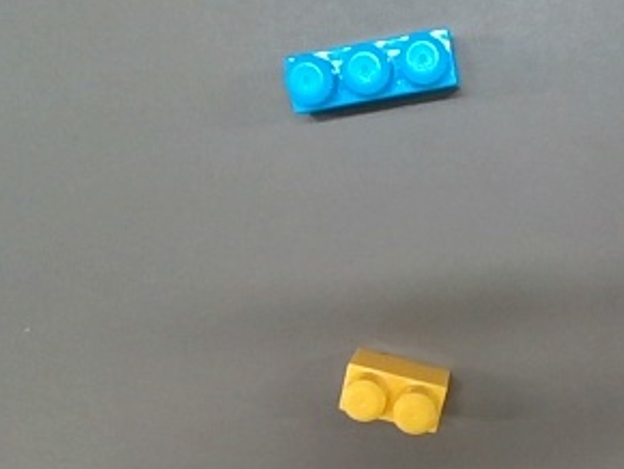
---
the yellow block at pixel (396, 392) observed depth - 49.8 centimeters.
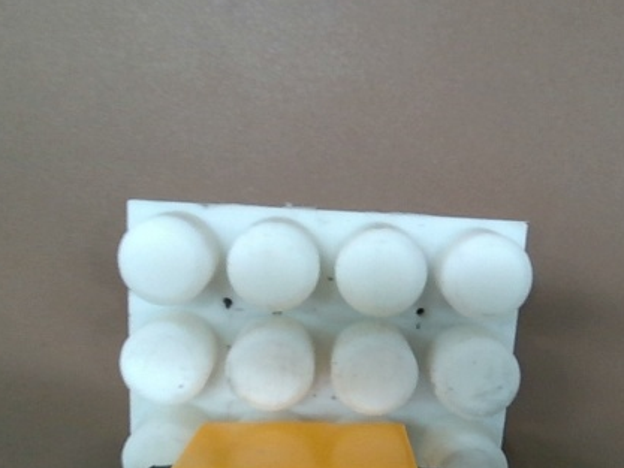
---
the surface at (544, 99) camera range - 18.3 centimeters.
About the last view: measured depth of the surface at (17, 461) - 20.2 centimeters.
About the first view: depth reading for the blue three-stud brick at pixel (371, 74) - 46.7 centimeters.
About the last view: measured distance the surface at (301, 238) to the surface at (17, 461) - 13.2 centimeters.
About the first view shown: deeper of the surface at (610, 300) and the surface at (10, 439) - The surface at (10, 439).
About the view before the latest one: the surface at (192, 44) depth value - 53.3 centimeters.
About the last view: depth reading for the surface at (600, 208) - 18.7 centimeters.
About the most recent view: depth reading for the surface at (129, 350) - 17.4 centimeters.
